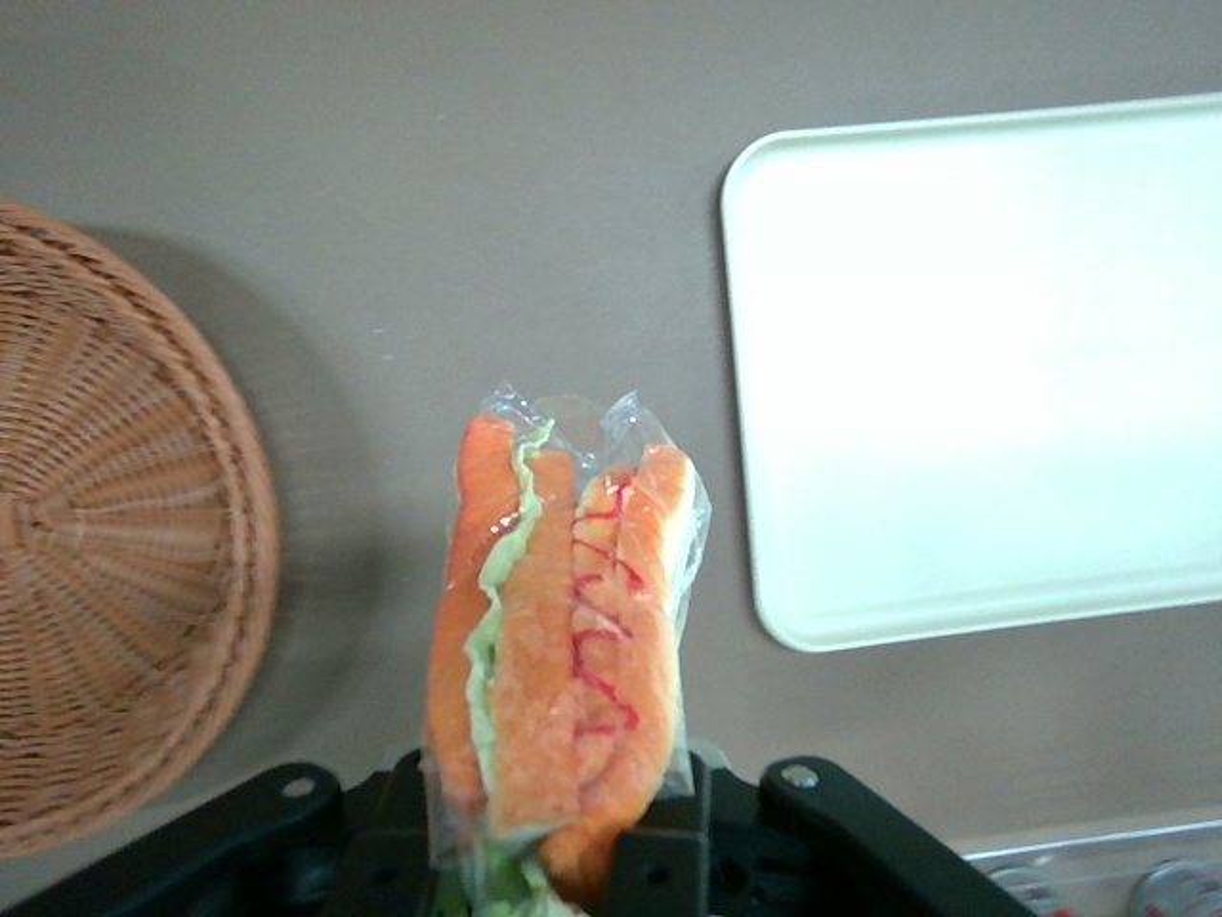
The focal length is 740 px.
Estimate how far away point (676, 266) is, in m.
0.377
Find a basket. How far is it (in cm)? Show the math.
Position in the image: (138, 505)
Opposite edges: (139, 276), (139, 805)
Size in pixels = 805 - 276 = 529 px
True size ~ 23.2 cm
Distance from the camera = focal length * true size / size in pixels = 740 * 23.2 / 529 = 32.5 cm
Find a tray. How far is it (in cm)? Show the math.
Position in the image: (978, 300)
Opposite edges: (968, 119), (1012, 626)
Size in pixels = sqrt((1012 - 968)**2 + (626 - 119)**2) = 509 px
True size ~ 26.9 cm
Distance from the camera = focal length * true size / size in pixels = 740 * 26.9 / 509 = 39.1 cm
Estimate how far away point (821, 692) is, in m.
0.404
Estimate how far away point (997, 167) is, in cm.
38.1
